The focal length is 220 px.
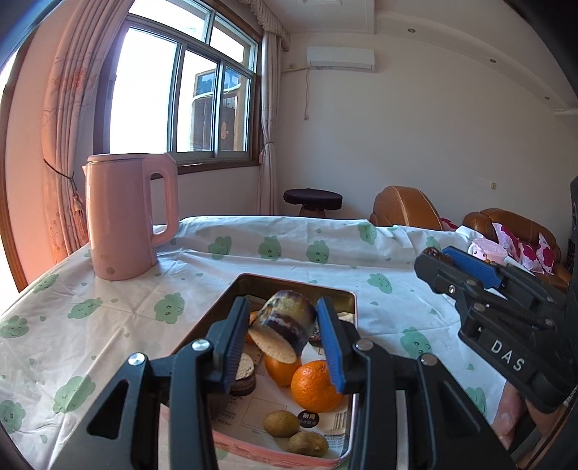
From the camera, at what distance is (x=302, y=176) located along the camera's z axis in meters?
2.492

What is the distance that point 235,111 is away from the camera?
6.239 feet

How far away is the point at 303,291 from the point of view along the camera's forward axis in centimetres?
27.1

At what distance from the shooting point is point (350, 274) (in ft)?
1.256

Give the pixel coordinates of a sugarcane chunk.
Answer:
[285, 327]

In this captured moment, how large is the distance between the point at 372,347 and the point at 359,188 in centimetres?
252.9

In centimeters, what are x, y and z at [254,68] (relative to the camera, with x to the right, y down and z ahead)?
(-31.2, -196.0, 181.7)

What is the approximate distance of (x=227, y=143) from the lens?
1914 millimetres

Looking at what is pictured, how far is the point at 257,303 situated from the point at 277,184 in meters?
2.443

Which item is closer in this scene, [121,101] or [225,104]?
[121,101]

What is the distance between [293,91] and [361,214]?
169.1cm

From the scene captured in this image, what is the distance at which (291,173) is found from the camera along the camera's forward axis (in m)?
2.511

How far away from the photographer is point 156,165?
308 millimetres

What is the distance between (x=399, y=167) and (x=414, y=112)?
706mm

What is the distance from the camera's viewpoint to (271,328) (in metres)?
0.104

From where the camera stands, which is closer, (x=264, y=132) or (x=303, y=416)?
(x=303, y=416)

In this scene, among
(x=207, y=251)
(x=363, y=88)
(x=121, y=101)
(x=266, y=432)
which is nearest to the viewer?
(x=266, y=432)

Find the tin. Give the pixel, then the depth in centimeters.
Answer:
(231, 289), 25.5 centimeters

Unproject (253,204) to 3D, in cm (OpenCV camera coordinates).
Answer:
(-31.7, -46.9, 235.4)
